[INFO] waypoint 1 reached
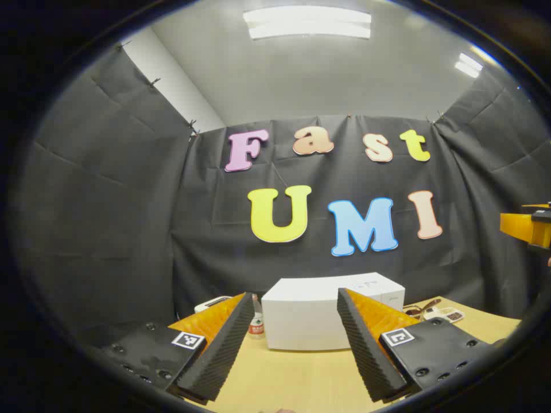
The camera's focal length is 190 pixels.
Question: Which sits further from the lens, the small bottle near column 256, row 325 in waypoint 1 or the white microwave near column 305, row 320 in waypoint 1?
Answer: The small bottle

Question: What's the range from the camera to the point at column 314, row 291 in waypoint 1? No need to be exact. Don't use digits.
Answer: Fifty-three centimetres

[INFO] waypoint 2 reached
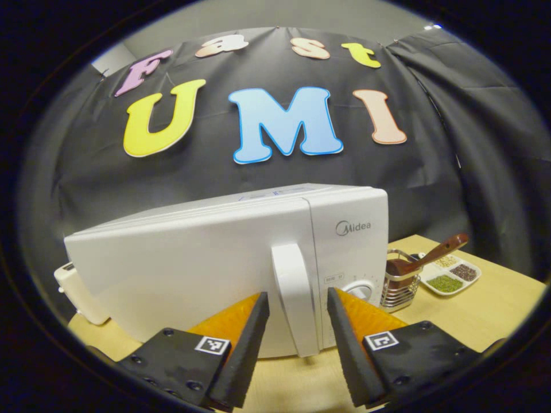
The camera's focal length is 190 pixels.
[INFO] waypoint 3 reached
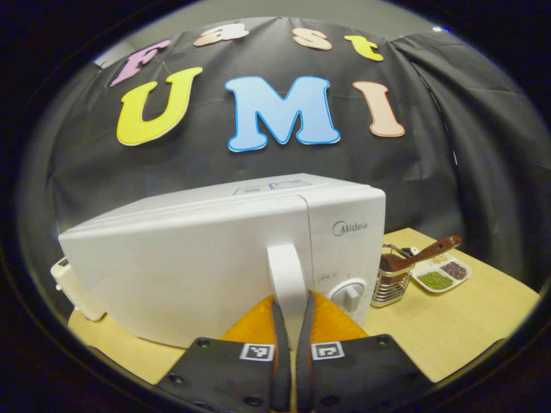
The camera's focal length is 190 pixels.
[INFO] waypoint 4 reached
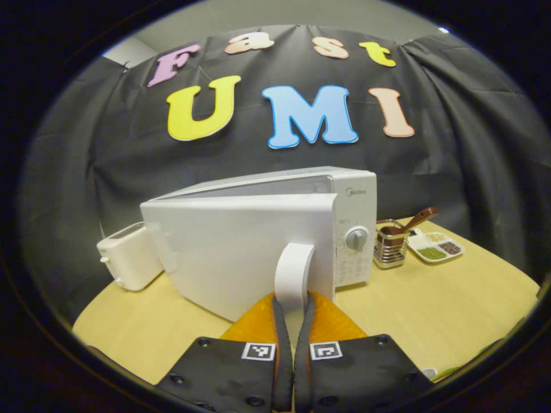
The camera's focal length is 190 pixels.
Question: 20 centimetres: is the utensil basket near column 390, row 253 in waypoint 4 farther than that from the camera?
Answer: Yes

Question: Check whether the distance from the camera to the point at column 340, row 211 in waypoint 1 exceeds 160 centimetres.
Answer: No

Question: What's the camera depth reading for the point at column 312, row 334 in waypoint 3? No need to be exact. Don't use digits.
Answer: Seven centimetres

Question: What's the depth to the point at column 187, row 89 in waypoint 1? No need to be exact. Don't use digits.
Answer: One hundred sixty-nine centimetres

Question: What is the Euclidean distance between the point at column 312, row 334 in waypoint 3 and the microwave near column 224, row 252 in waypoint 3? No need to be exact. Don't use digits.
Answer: Nine centimetres

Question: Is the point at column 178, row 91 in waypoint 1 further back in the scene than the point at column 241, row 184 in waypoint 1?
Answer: Yes

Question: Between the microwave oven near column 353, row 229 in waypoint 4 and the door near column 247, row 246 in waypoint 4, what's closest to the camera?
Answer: The door

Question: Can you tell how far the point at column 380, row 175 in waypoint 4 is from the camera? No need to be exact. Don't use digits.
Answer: Sixty-seven centimetres

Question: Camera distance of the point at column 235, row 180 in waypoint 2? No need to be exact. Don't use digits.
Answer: Fifty-five centimetres

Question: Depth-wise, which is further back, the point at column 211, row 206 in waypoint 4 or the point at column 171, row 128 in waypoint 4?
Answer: The point at column 171, row 128 in waypoint 4

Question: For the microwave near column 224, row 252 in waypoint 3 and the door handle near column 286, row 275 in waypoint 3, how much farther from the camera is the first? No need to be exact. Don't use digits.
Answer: Two centimetres

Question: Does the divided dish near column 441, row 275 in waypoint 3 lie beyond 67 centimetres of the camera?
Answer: No

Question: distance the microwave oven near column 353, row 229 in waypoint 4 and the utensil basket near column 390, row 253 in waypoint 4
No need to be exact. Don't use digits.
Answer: Eighteen centimetres

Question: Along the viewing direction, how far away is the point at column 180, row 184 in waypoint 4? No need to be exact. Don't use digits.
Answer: Sixty-six centimetres

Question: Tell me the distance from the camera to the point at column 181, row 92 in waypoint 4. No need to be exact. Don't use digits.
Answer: Fifty-nine centimetres

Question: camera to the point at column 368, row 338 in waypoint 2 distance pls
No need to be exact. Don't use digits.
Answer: Six centimetres

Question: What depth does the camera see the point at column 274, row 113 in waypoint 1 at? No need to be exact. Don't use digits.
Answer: Two hundred forty-five centimetres

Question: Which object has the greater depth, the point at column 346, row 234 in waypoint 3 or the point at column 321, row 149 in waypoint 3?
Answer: The point at column 321, row 149 in waypoint 3

